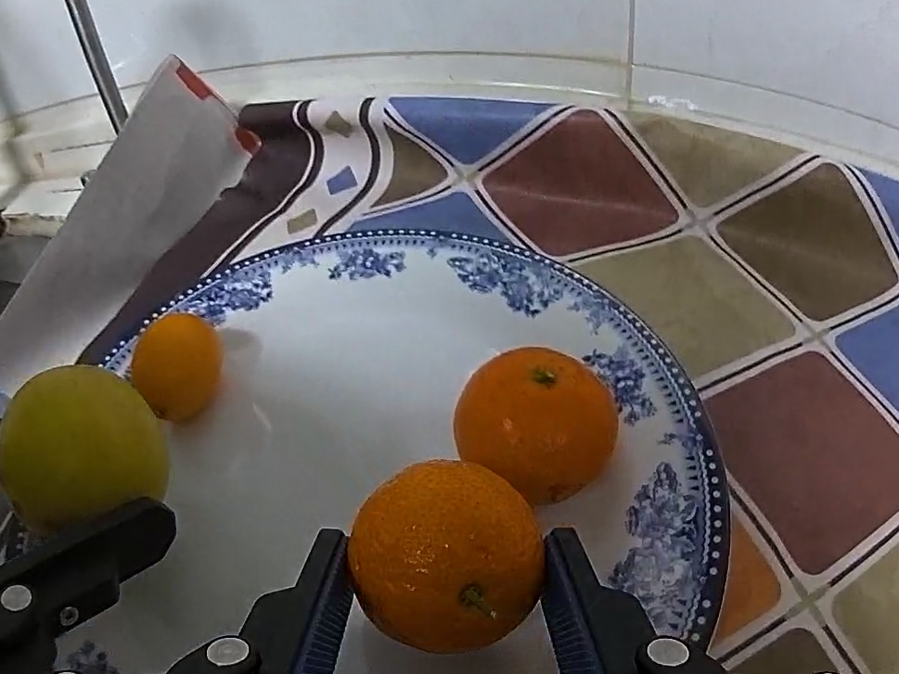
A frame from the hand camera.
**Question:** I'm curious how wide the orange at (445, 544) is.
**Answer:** 3.7 cm

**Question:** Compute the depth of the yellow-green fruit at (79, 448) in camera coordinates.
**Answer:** 12.1 cm

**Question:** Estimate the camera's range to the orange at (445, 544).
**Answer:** 10.1 cm

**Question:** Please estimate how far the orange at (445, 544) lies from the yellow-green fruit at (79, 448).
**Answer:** 9.5 cm

